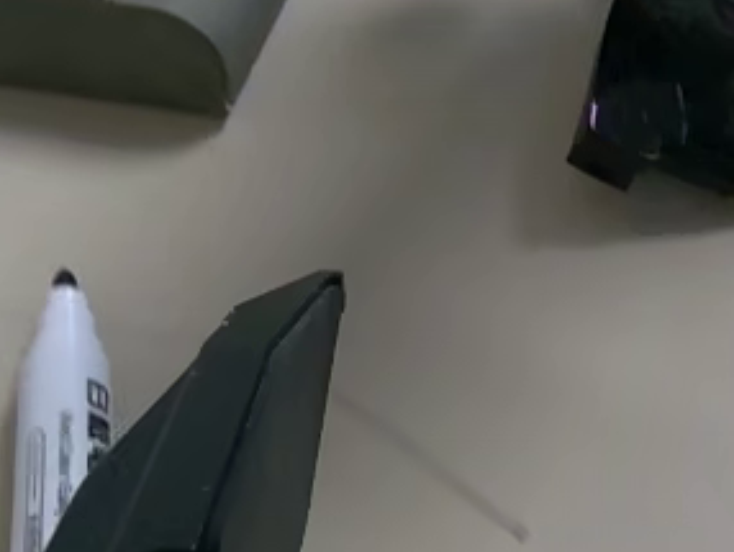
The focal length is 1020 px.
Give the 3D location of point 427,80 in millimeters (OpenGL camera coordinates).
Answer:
(14, 43, -226)

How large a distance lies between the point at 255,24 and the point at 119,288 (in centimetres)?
6.8

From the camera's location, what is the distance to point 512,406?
172mm

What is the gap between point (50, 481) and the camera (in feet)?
0.520

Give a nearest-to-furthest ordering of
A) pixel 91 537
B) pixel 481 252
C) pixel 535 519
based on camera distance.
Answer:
pixel 91 537, pixel 535 519, pixel 481 252

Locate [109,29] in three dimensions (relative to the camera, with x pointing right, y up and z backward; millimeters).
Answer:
(-50, 49, -211)

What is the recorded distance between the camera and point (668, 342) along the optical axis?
0.583ft

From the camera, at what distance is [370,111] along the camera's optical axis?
22.0 centimetres

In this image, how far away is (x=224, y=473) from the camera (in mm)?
89

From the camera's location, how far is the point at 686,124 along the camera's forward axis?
196mm

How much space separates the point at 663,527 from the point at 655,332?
38 mm

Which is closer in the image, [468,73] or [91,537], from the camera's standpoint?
[91,537]

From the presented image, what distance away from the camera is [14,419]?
17.8cm

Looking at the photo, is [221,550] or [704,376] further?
[704,376]

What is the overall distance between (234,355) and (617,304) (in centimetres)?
9.9

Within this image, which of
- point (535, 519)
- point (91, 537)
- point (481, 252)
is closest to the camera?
point (91, 537)

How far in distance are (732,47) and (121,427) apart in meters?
0.143

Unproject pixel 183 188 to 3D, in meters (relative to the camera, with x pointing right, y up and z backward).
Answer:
(-0.035, 0.017, -0.209)

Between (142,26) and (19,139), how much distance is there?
3.6 centimetres

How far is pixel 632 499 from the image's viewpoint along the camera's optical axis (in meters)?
0.159

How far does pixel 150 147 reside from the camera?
217mm

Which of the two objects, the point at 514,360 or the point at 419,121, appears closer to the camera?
the point at 514,360

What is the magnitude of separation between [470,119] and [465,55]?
0.021m
